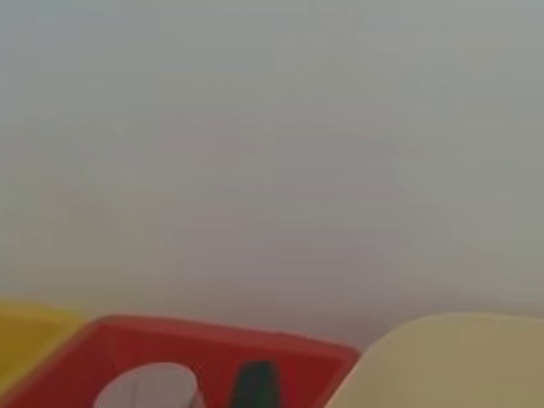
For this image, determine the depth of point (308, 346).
~0.414 m
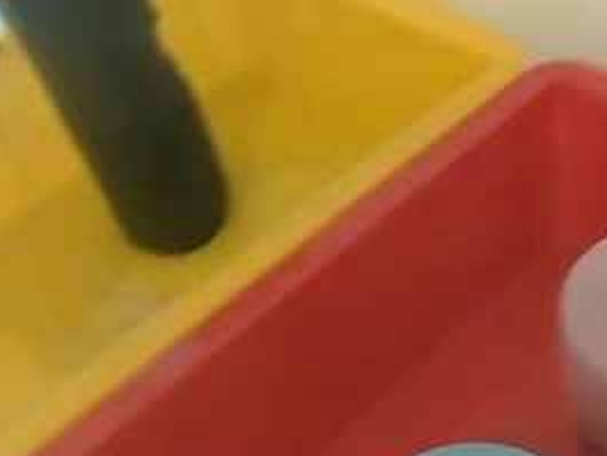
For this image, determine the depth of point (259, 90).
~0.451 m
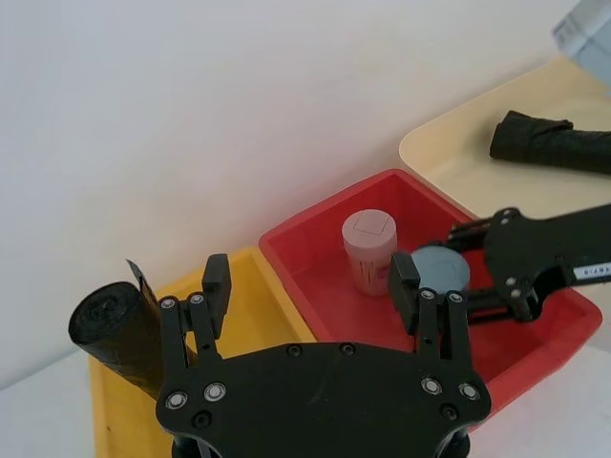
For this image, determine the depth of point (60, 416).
~0.381 m
